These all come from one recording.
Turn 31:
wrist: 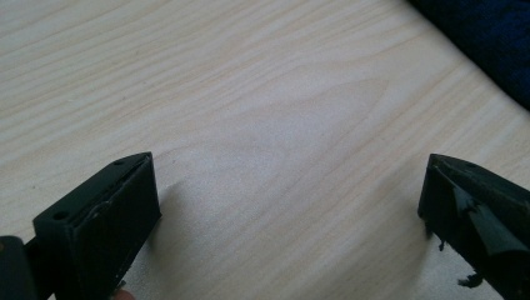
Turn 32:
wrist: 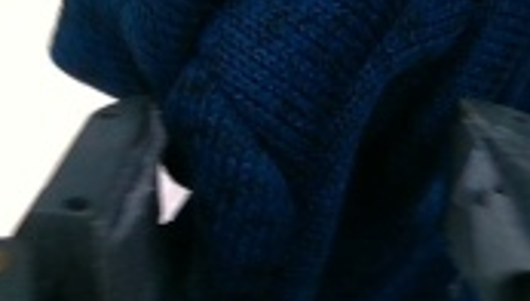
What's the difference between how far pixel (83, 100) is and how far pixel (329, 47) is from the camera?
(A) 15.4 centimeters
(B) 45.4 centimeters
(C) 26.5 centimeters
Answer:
A
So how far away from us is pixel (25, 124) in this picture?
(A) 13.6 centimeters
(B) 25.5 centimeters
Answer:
B
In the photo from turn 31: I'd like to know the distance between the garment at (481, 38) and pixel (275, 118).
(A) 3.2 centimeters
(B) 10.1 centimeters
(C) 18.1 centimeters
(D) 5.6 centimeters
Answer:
B
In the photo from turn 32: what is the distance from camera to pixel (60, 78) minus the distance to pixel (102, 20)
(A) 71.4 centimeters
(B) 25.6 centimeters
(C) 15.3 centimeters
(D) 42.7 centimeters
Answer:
C
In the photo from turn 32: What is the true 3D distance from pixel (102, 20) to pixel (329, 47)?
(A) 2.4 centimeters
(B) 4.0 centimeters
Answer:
B
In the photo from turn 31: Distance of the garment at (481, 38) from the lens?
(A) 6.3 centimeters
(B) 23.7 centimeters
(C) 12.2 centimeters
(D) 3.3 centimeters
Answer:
C
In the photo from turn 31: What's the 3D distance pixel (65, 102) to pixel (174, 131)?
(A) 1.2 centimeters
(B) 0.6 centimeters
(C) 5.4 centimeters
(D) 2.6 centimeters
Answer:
C
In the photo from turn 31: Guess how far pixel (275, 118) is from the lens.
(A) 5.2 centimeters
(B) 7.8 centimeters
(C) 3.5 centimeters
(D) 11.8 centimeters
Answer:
D
